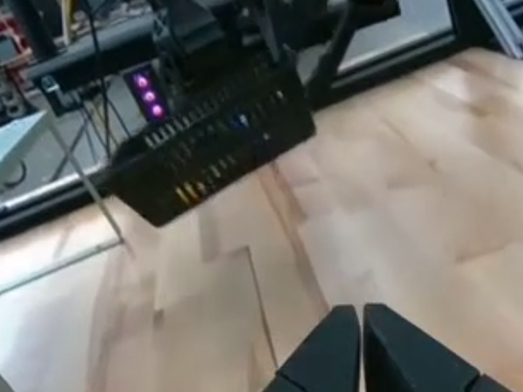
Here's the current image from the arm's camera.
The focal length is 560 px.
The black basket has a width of 70 millimeters.
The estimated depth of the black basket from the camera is 426 millimeters.
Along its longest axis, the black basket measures 162 millimeters.
